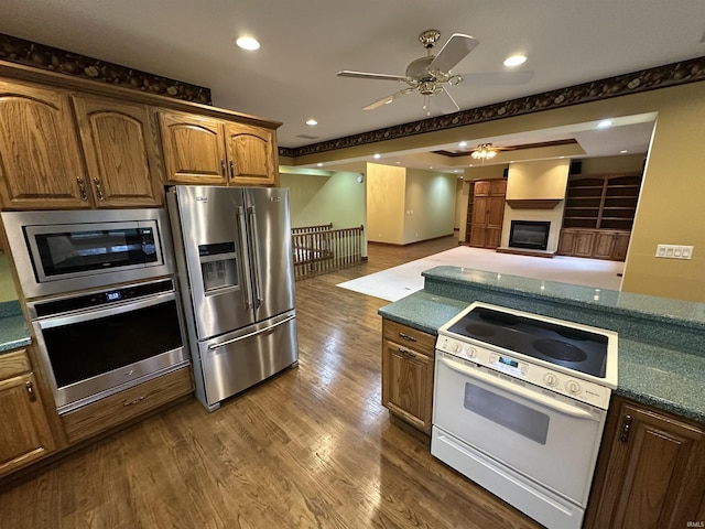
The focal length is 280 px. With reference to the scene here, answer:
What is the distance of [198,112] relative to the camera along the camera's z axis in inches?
83.7

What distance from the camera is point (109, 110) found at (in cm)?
178

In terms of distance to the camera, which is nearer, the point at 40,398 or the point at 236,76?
the point at 40,398

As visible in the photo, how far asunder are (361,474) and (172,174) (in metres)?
2.43

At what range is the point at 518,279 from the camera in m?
2.20

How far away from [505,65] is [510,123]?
3.71 ft

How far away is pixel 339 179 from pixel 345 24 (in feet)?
21.2

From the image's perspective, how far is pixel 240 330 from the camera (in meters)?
2.40

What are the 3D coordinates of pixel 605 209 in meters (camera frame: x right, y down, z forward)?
(6.78, -1.46, 7.57)

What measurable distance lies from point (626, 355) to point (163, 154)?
3.05 metres

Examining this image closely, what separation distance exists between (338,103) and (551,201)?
7.09m

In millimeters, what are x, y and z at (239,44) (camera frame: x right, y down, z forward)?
(-807, -1571, 2018)

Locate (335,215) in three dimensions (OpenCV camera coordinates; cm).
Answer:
(-52, -148, 852)

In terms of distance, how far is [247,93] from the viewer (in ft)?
9.73

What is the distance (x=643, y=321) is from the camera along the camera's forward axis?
5.00 ft

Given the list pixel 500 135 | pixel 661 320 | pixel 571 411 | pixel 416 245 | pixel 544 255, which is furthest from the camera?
pixel 416 245

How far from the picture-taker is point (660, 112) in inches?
102

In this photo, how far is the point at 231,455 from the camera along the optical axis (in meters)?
1.92

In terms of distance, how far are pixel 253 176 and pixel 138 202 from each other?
2.91 ft

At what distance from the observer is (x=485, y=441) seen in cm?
159

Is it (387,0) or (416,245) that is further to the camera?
(416,245)

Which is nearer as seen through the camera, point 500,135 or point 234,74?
point 234,74

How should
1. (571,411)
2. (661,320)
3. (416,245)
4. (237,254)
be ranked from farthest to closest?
(416,245) → (237,254) → (661,320) → (571,411)
